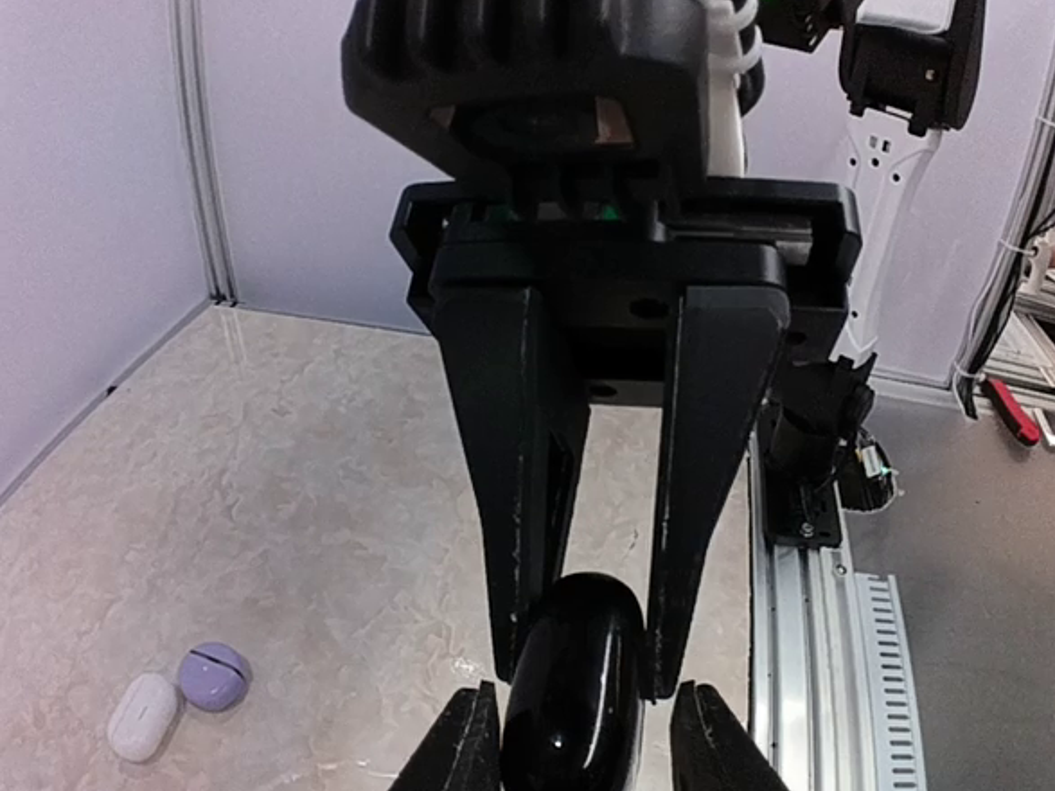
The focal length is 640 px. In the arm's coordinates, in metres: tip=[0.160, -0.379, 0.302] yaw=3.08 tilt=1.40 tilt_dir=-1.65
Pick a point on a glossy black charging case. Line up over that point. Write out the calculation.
Glossy black charging case: at (572, 712)
Where the gripper would land: (584, 712)
Gap right in the image ≈ -0.002 m
Gap up in the image ≈ -0.003 m
Image right, in the arm's axes = (cos(yaw), sin(yaw)) = (cos(3.08), sin(3.08)) = (-0.998, 0.062)
Image up, in the arm's axes = (-sin(yaw), cos(yaw)) = (-0.062, -0.998)
Move = gap right × image right + gap up × image up = -0.002 × (-0.998, 0.062) + (-0.003) × (-0.062, -0.998) = (0.002, 0.003) m
Target = tip + move = (0.160, -0.379) + (0.002, 0.003) = (0.162, -0.376) m
Length of the move = √(0.002² + 0.003²) = 0.004 m
Lined up before moving (within 0.02 m)? 0.004 < 0.02, so yes
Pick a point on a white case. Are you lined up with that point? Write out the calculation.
White case: at (144, 718)
Where the gripper would land: (584, 712)
Gap right in the image ≈ -0.267 m
Gap up in the image ≈ 0.087 m
Image right, in the arm's axes = (cos(yaw), sin(yaw)) = (cos(3.08), sin(3.08)) = (-0.998, 0.062)
Image up, in the arm's axes = (-sin(yaw), cos(yaw)) = (-0.062, -0.998)
Move = gap right × image right + gap up × image up = -0.267 × (-0.998, 0.062) + 0.087 × (-0.062, -0.998) = (0.261, -0.103) m
Target = tip + move = (0.160, -0.379) + (0.261, -0.103) = (0.421, -0.482) m
Length of the move = √(0.261² + (-0.103)²) = 0.281 m
Lined up (within 0.02 m)? 0.281 ≥ 0.02, so no
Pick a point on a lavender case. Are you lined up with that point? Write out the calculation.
Lavender case: at (214, 676)
Where the gripper would land: (584, 712)
Gap right in the image ≈ -0.225 m
Gap up in the image ≈ 0.129 m
Image right, in the arm's axes = (cos(yaw), sin(yaw)) = (cos(3.08), sin(3.08)) = (-0.998, 0.062)
Image up, in the arm's axes = (-sin(yaw), cos(yaw)) = (-0.062, -0.998)
Move = gap right × image right + gap up × image up = -0.225 × (-0.998, 0.062) + 0.129 × (-0.062, -0.998) = (0.217, -0.143) m
Target = tip + move = (0.160, -0.379) + (0.217, -0.143) = (0.377, -0.522) m
Length of the move = √(0.217² + (-0.143)²) = 0.260 m
Lined up (within 0.02 m)? 0.260 ≥ 0.02, so no
